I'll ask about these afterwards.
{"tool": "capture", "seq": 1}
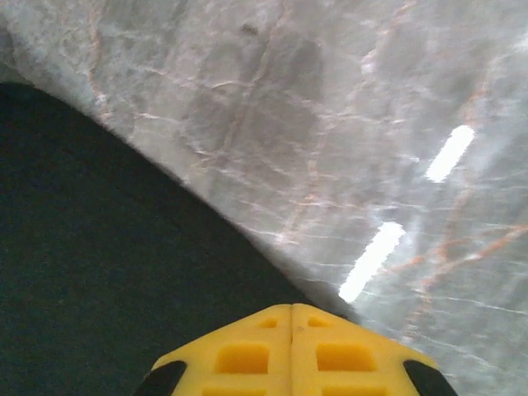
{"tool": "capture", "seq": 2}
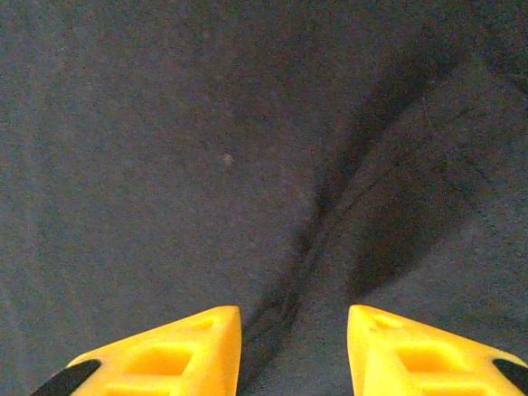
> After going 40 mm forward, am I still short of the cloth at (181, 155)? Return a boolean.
True
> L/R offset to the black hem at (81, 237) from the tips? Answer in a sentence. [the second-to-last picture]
That's 78 mm to the left.
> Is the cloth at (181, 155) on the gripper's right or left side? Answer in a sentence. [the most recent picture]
For the cloth at (181, 155), it's left.
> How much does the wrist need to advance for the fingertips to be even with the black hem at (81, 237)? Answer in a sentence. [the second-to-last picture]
That'd be 39 mm.
